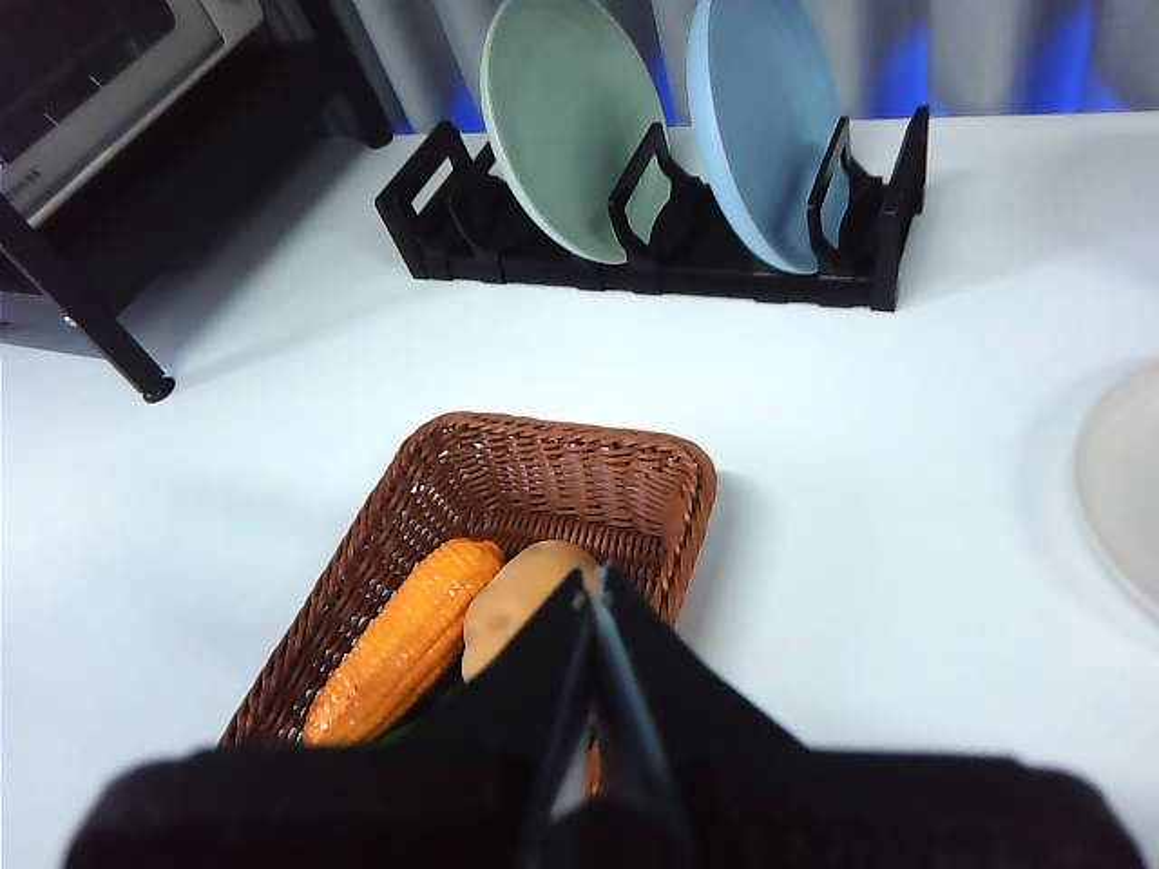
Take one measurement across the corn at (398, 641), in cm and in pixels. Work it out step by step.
Physical span ≈ 4.5 cm
Edge pixels: (371, 620), (442, 676)
Span in the image = √((442 − 371)² + (676 − 620)²) = 90 px
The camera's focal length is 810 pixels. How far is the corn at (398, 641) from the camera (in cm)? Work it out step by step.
Distance = focal length × physical span / span in the image = 810 × 4.5 / 90 = 40.5 cm
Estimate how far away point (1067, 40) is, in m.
0.61
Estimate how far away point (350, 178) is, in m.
0.85
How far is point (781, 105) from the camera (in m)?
0.56
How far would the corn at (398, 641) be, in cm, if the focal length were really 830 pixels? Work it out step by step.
Distance = focal length × physical span / span in the image = 830 × 4.5 / 90 = 41.5 cm
